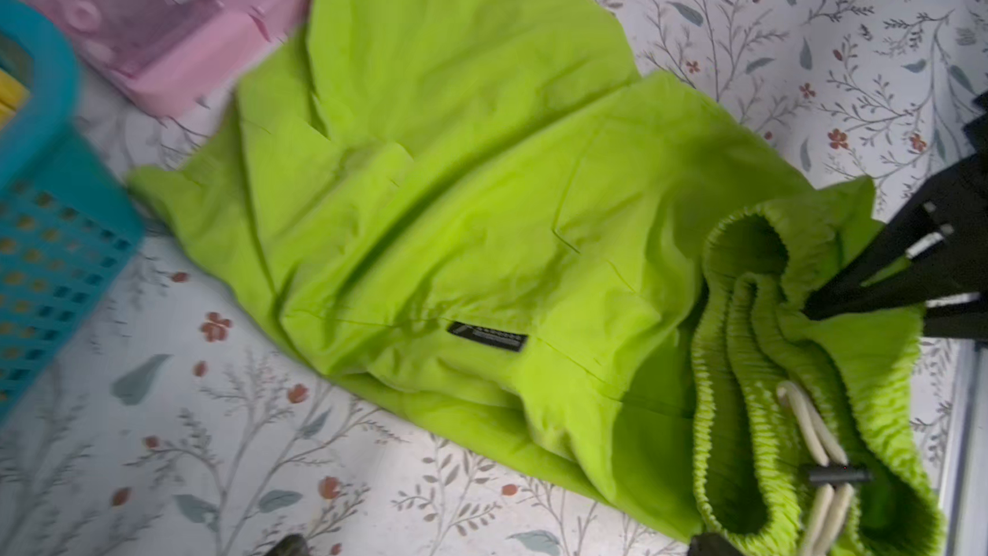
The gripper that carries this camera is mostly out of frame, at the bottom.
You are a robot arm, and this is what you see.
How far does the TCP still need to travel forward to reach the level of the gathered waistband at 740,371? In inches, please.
4.3in
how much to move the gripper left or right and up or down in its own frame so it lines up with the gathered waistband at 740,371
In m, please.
0.126m right; 0.020m down
